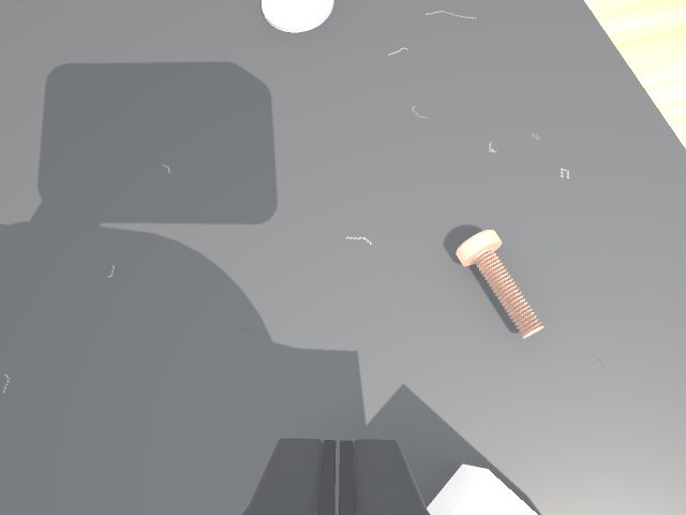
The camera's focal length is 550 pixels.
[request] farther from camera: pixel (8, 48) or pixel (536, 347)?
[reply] pixel (8, 48)
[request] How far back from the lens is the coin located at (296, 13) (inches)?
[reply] 7.0 inches
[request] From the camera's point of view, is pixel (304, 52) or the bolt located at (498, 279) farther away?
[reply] pixel (304, 52)
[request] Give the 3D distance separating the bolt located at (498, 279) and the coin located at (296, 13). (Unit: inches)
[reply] 4.2 inches
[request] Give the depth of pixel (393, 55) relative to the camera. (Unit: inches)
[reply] 6.7 inches
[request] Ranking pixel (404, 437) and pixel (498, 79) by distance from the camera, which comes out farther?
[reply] pixel (498, 79)
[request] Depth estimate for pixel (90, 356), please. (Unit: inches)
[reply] 5.8 inches
